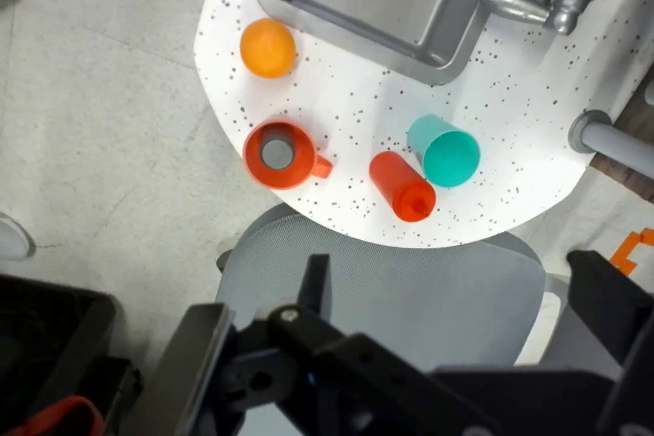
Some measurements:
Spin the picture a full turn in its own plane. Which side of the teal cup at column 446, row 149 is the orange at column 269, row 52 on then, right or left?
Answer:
Left.
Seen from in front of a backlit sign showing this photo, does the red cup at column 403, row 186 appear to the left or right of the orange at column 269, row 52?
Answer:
Right.
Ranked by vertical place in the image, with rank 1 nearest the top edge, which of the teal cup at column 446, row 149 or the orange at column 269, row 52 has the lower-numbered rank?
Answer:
The orange.
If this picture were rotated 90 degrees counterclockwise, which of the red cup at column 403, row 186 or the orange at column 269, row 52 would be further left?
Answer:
The orange.
